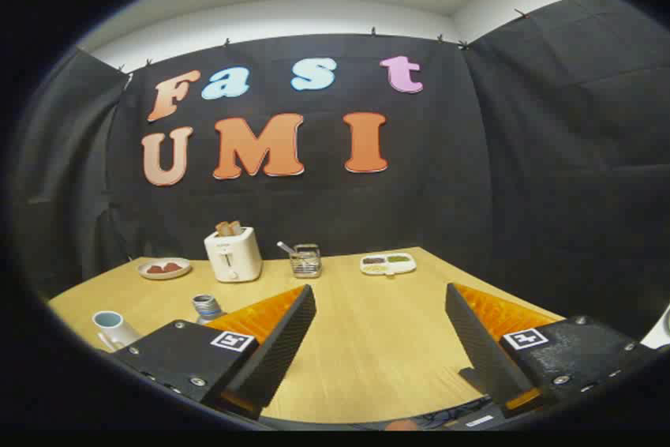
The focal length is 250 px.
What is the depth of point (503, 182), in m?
0.966
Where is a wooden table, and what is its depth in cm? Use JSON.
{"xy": [366, 347], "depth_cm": 33.9}
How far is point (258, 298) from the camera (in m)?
0.536
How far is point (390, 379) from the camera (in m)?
0.253
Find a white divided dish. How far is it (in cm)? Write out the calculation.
Pixel: (389, 264)
Edge pixels: (359, 266), (416, 262)
Size in the image = sqrt((416 - 359)^2 + (266 - 262)^2) = 57 px
Real size: about 16.9 cm
Distance from the camera = focal length * real size / size in the image = 250 * 16.9 / 57 = 74.1 cm
